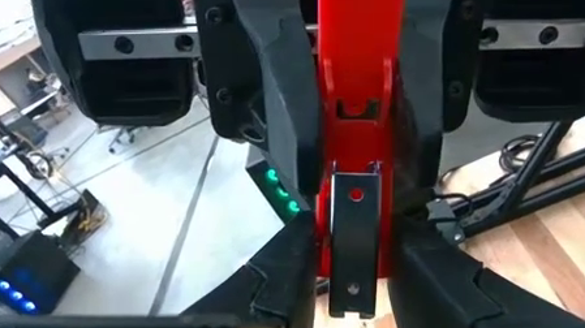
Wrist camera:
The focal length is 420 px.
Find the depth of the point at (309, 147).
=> Around 8 cm
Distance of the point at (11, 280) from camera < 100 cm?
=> No
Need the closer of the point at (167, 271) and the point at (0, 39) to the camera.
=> The point at (167, 271)
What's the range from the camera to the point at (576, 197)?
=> Around 64 cm
